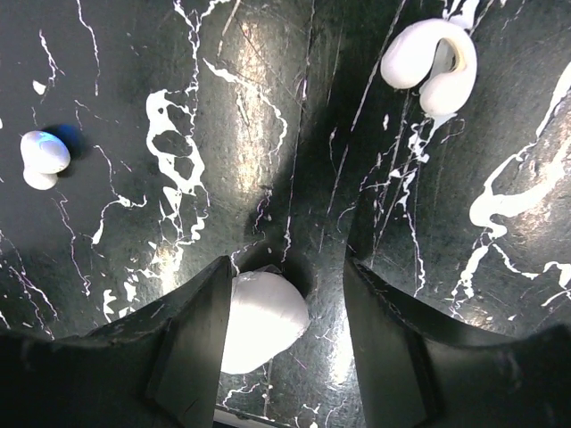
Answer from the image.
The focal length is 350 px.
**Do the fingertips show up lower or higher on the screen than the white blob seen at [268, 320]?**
In the image, the fingertips appear higher than the white blob seen at [268, 320].

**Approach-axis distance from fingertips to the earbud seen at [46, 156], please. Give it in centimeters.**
Something like 3.5 centimeters.

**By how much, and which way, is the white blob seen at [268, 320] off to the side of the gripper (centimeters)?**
Estimate: 0.7 centimeters left.

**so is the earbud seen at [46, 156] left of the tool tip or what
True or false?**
true

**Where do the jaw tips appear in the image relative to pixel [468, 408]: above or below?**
The jaw tips appear above pixel [468, 408] in the image.

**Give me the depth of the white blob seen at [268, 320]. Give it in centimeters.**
The camera is 14.6 centimeters from the white blob seen at [268, 320].

